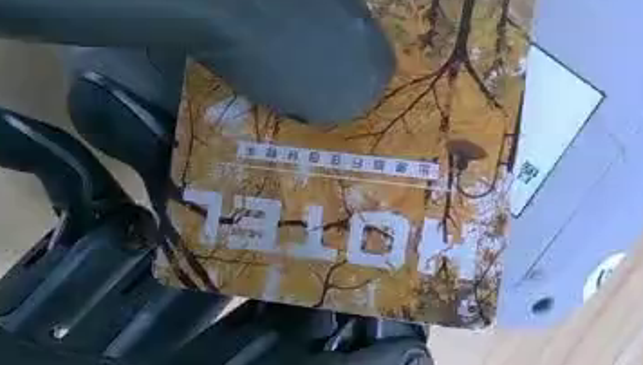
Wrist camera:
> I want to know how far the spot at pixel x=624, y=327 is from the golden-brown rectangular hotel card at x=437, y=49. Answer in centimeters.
10.7 centimeters
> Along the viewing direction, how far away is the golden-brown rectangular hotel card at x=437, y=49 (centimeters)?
12.2 centimeters
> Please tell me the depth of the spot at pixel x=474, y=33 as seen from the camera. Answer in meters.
0.121 meters
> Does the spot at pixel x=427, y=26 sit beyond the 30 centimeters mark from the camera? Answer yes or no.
no
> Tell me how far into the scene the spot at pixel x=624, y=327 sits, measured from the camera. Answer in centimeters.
19.1 centimeters
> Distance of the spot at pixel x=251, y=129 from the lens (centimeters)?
12.5 centimeters
